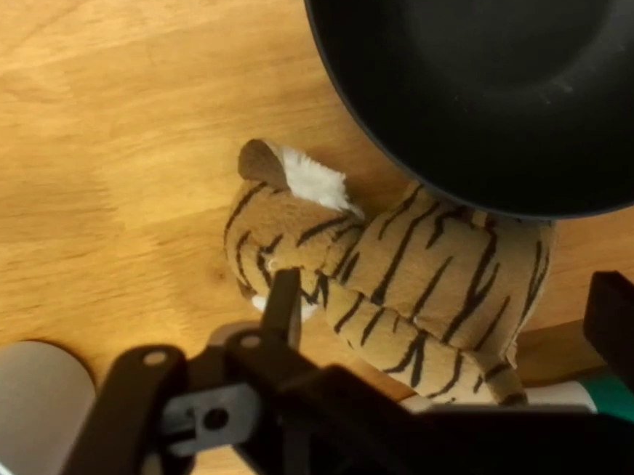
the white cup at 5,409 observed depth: 0.214 meters
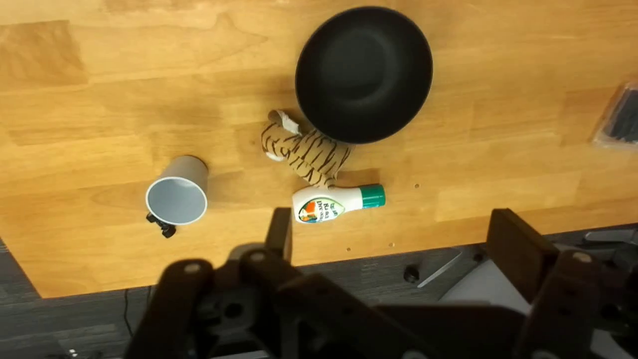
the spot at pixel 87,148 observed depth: 0.530 meters
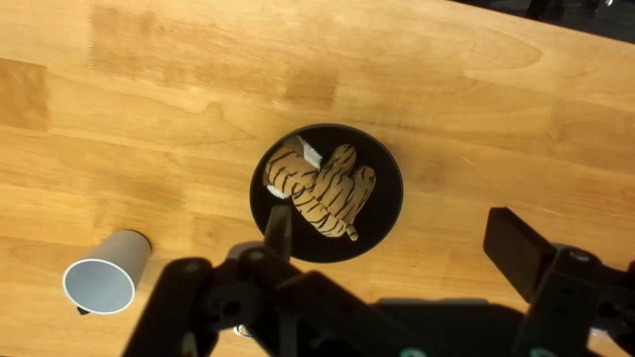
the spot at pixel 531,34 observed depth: 0.417 meters
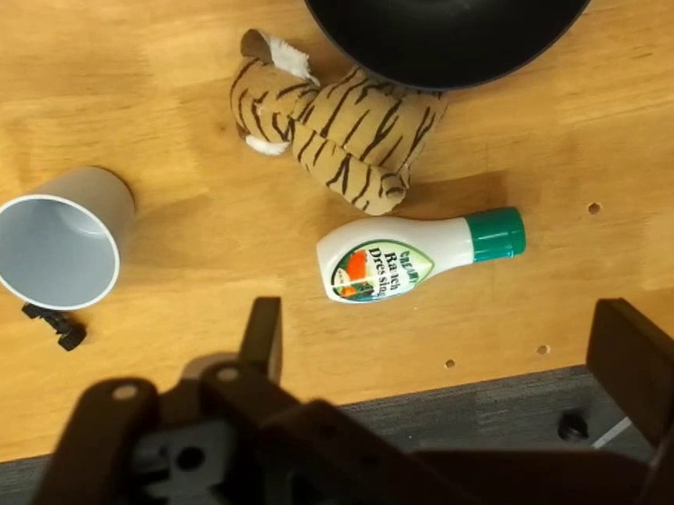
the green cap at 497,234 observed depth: 0.404 meters
